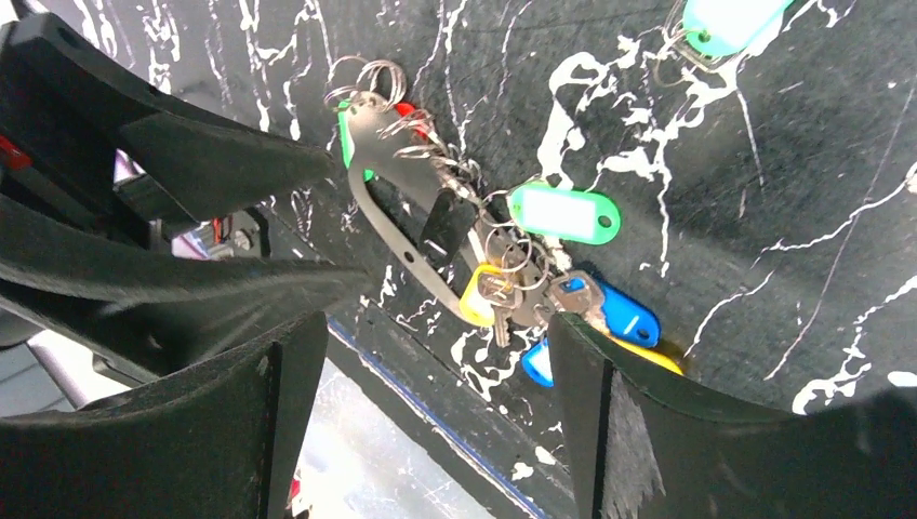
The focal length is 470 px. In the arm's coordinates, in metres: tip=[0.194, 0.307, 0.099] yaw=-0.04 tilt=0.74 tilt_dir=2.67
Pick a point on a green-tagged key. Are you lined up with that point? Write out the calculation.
Green-tagged key: pixel (568, 215)
Spot straight below the gripper: (556, 226)
Error right in the image ≈ 0.004 m
Error up in the image ≈ 0.006 m
Image right, in the arm's axes = (cos(yaw), sin(yaw)) = (cos(-0.04), sin(-0.04)) = (0.999, -0.040)
Image up, in the arm's axes = (-sin(yaw), cos(yaw)) = (0.040, 0.999)
Move = error right × image right + error up × image up = 0.004 × (0.999, -0.040) + 0.006 × (0.040, 0.999) = (0.004, 0.006) m
New position = tip + move = (0.194, 0.307) + (0.004, 0.006) = (0.198, 0.313) m
Distance to move = √(0.004² + 0.006²) = 0.007 m
Lined up (within 0.02 m)? 0.007 < 0.02, so yes
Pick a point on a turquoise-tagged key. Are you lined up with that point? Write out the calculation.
Turquoise-tagged key: pixel (723, 24)
Spot straight below the gripper: (556, 226)
Error right in the image ≈ 0.043 m
Error up in the image ≈ 0.082 m
Image right, in the arm's axes = (cos(yaw), sin(yaw)) = (cos(-0.04), sin(-0.04)) = (0.999, -0.040)
Image up, in the arm's axes = (-sin(yaw), cos(yaw)) = (0.040, 0.999)
Move = error right × image right + error up × image up = 0.043 × (0.999, -0.040) + 0.082 × (0.040, 0.999) = (0.046, 0.080) m
New position = tip + move = (0.194, 0.307) + (0.046, 0.080) = (0.240, 0.387) m
Distance to move = √(0.046² + 0.080²) = 0.092 m
Lined up (within 0.02 m)? 0.092 ≥ 0.02, so no
